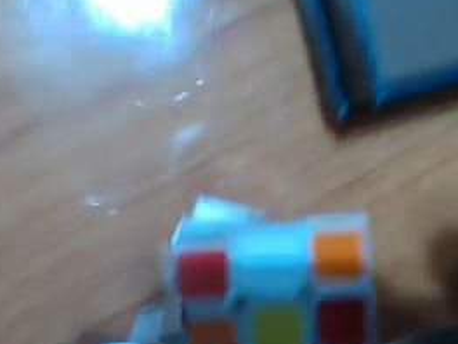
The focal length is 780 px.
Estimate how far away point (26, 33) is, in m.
0.313
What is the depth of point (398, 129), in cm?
32.4
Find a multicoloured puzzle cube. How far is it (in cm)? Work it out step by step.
Location: (273, 277)
Edge pixels: (172, 278), (374, 298)
Size in the image = sqrt((374 - 172)**2 + (298 - 278)**2) = 203 px
Actual size ~ 5.7 cm
Depth = focal length * actual size / size in the image = 780 * 5.7 / 203 = 21.9 cm
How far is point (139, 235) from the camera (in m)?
0.318
